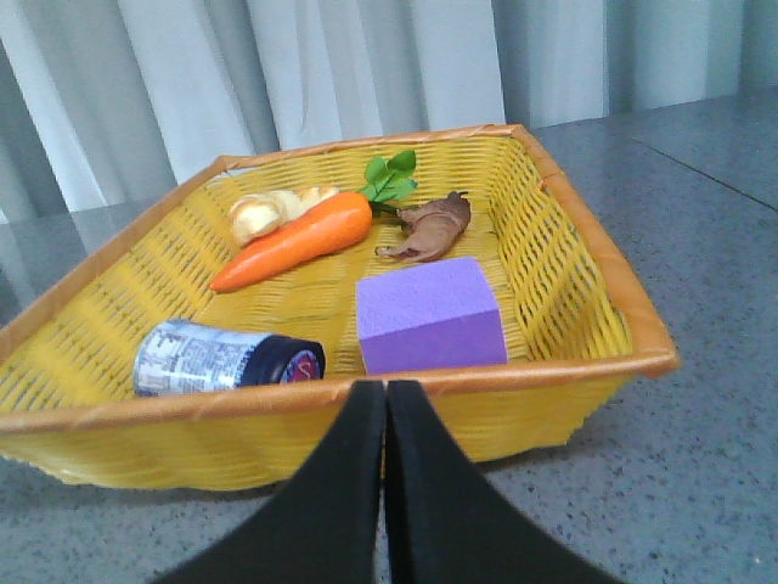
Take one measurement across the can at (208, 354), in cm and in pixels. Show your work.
True size ≈ 8.8 cm
Opposite edges: (136, 359), (322, 347)
Size in pixels = √((322 - 136)² + (359 - 347)²) = 186 px
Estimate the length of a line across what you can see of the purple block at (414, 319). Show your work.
True size ≈ 6.1 cm
Opposite edges: (358, 328), (499, 308)
Size in pixels = √((499 - 358)² + (328 - 308)²) = 142 px
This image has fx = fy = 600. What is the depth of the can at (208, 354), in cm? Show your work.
Depth = focal length × true size / size in pixels = 600 × 8.8 / 186 = 28.4 cm
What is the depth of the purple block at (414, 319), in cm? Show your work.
Depth = focal length × true size / size in pixels = 600 × 6.1 / 142 = 25.8 cm
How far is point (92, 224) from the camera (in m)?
0.660
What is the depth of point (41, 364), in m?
0.290
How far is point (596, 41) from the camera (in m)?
0.706
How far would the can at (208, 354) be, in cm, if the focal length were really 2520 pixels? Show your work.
Depth = focal length × true size / size in pixels = 2520 × 8.8 / 186 = 119.2 cm
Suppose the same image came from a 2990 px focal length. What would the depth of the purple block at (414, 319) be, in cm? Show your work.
Depth = focal length × true size / size in pixels = 2990 × 6.1 / 142 = 128.4 cm
